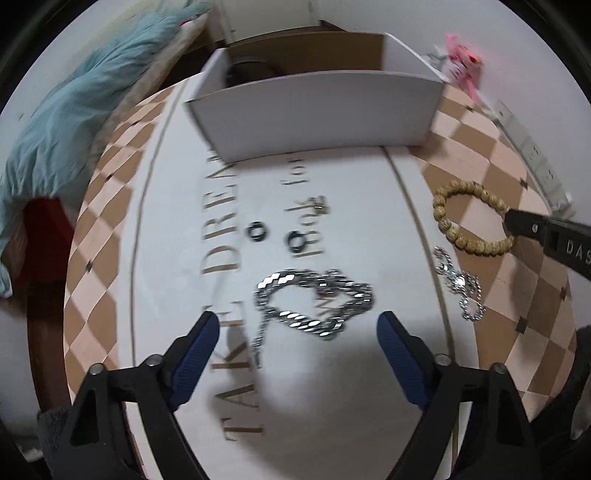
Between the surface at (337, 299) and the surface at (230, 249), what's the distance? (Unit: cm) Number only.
7.8

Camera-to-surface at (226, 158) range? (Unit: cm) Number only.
17.2

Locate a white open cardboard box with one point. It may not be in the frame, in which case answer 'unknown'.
(318, 111)

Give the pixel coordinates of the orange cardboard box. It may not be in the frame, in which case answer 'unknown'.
unknown

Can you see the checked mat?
Yes

